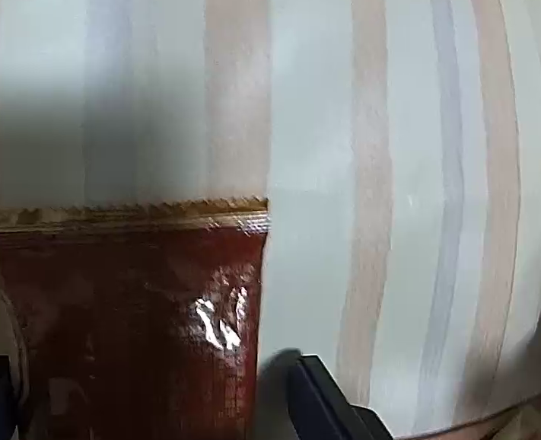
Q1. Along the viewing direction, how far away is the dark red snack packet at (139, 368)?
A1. 0.091 m

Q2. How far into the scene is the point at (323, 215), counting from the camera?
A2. 0.112 m

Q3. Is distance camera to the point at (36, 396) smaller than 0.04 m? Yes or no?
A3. No

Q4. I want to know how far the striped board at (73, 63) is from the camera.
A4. 0.091 m

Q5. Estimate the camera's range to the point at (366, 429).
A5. 0.087 m

